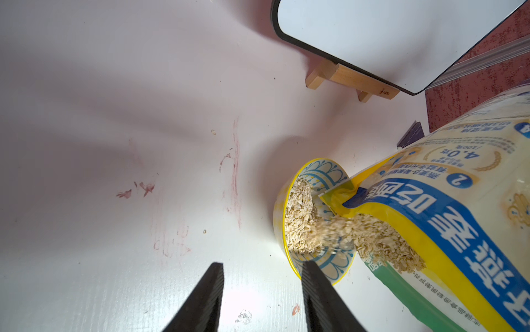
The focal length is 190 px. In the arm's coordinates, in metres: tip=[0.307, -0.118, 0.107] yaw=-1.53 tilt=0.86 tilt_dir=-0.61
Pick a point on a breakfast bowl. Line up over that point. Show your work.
Breakfast bowl: pixel (321, 171)
Spot straight below the gripper: (203, 238)
Error right in the image ≈ 0.116 m
Error up in the image ≈ 0.063 m
Image right, in the arm's axes = (cos(yaw), sin(yaw)) = (cos(-1.53), sin(-1.53)) = (0.041, -0.999)
Image up, in the arm's axes = (-sin(yaw), cos(yaw)) = (0.999, 0.041)
Move = error right * image right + error up * image up = 0.116 * (0.041, -0.999) + 0.063 * (0.999, 0.041) = (0.068, -0.113) m
Goal = tip + move = (0.307, -0.118) + (0.068, -0.113) = (0.375, -0.231) m
Length of the move = sqrt(0.068^2 + (-0.113)^2) = 0.132 m
Lined up before the move (within 0.02 m)? 0.132 >= 0.02, so no
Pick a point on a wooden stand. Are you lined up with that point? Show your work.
Wooden stand: pixel (330, 70)
Spot straight below the gripper: (203, 238)
Error right in the image ≈ 0.135 m
Error up in the image ≈ 0.185 m
Image right, in the arm's axes = (cos(yaw), sin(yaw)) = (cos(-1.53), sin(-1.53)) = (0.041, -0.999)
Image up, in the arm's axes = (-sin(yaw), cos(yaw)) = (0.999, 0.041)
Move = error right * image right + error up * image up = 0.135 * (0.041, -0.999) + 0.185 * (0.999, 0.041) = (0.190, -0.127) m
Goal = tip + move = (0.307, -0.118) + (0.190, -0.127) = (0.497, -0.245) m
Length of the move = sqrt(0.190^2 + (-0.127)^2) = 0.229 m
Lined up (within 0.02 m)? 0.229 >= 0.02, so no
